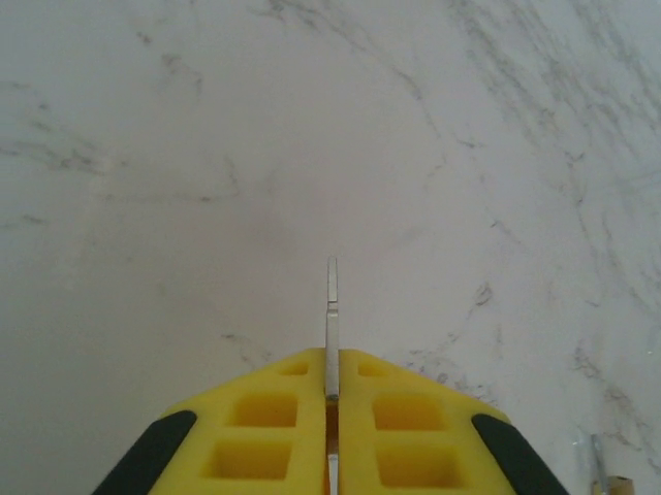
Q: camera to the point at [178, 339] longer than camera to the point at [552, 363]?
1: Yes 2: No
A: 2
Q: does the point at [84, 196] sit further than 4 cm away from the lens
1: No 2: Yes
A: 2
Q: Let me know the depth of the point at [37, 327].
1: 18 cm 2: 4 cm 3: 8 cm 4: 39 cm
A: 3
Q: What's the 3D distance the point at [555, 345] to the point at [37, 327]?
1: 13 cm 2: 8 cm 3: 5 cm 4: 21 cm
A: 4
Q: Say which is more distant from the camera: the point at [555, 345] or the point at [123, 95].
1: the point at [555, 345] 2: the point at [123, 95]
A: 1
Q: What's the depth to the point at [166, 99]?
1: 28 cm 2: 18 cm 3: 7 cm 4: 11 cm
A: 4
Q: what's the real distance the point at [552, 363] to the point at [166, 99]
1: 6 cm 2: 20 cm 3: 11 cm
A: 2
